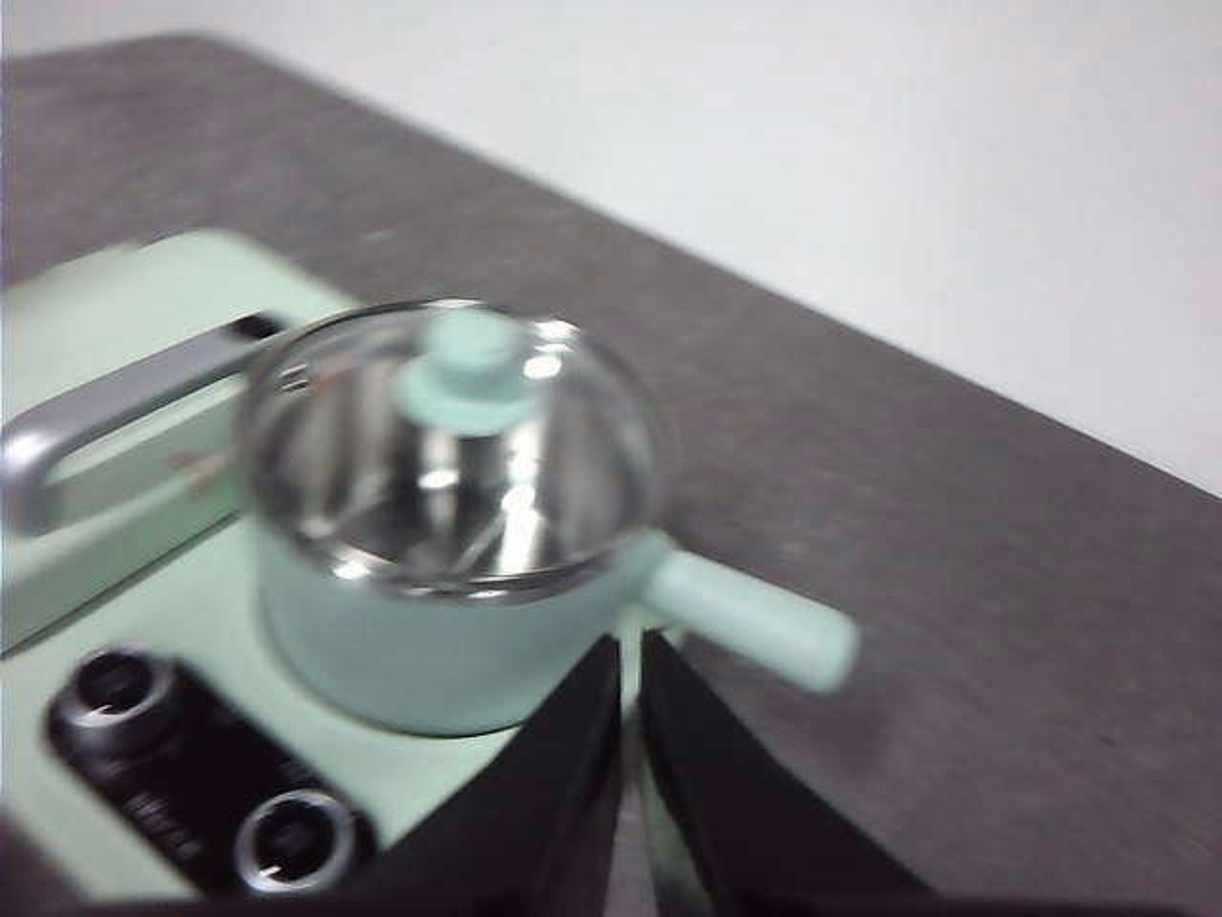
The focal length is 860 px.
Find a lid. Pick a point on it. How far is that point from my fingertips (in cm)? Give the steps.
Where the fingertips would meet: pixel (633, 662), depth ≈ 12.3 cm
Lid: pixel (516, 482), depth ≈ 36.0 cm
Forward = object depth − fingertip depth = 36.0 − 12.3 = 23.7 cm
Right of the fingertips ≈ -4.7 cm
Down from the fingertips ≈ -1.8 cm
Total distance = √(forward² + right² + down²) = √(23.7² + (-4.7)² + (-1.8)²) = 24.2 cm
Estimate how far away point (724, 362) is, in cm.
65.8
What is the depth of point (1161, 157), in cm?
56.1
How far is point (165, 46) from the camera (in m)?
0.91
